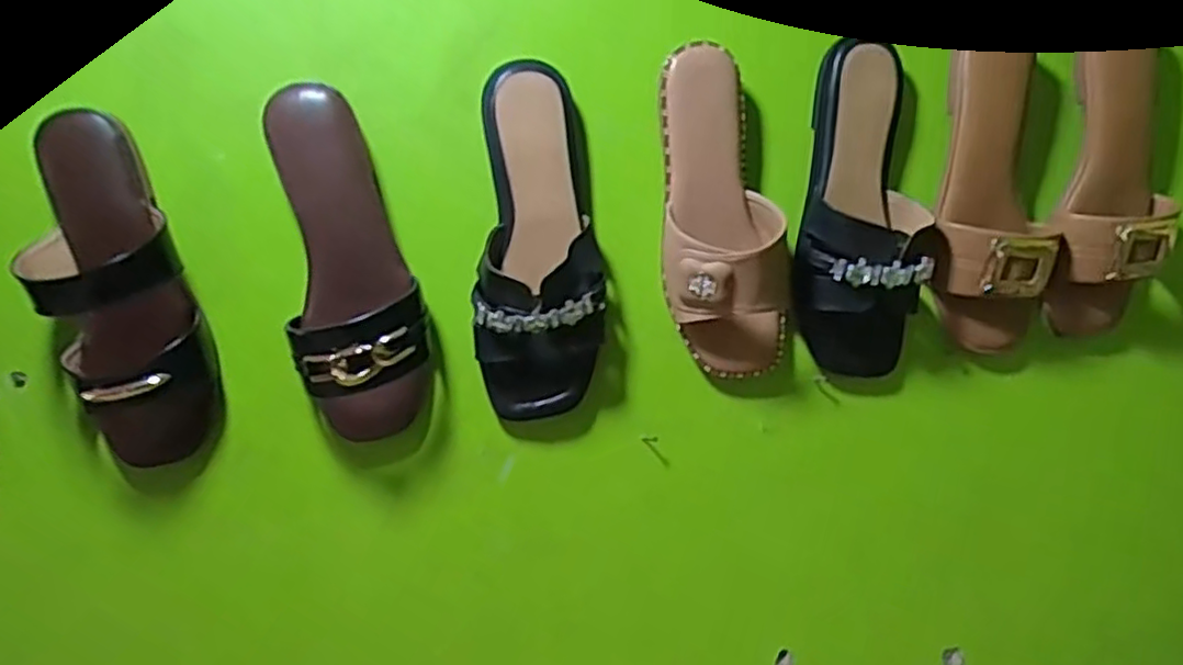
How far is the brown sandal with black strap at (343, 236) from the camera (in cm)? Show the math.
Edges: (298, 82), (385, 438)
Actual size: about 25.1 cm
Apparent size = sqrt((385 - 298)^2 + (438 - 82)^2) = 366 px
Focal length: about 750 px
Depth = focal length * actual size / apparent size = 750 * 25.1 / 366 = 51.4 cm
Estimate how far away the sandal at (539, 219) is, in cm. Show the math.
Edges: (539, 60), (539, 420)
Actual size: about 25.5 cm
Apparent size = 420 - 60 = 360 px
Depth = focal length * actual size / apparent size = 750 * 25.5 / 360 = 53.1 cm
